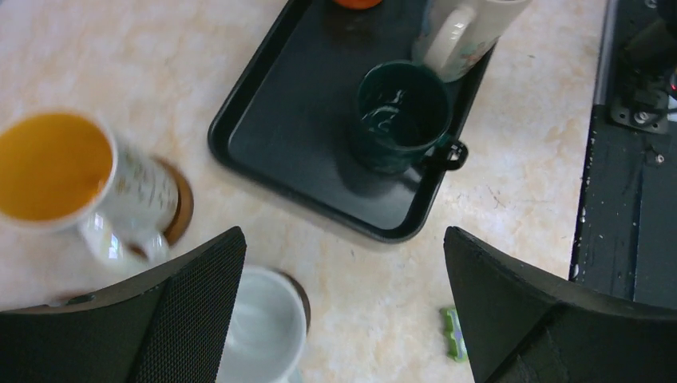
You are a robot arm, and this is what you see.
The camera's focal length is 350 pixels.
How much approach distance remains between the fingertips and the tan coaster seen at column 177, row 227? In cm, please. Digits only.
11.0

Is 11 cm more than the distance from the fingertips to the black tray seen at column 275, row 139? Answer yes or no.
no

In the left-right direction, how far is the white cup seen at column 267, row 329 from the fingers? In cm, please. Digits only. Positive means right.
-7.4

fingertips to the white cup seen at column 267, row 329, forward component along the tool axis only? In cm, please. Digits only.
3.1

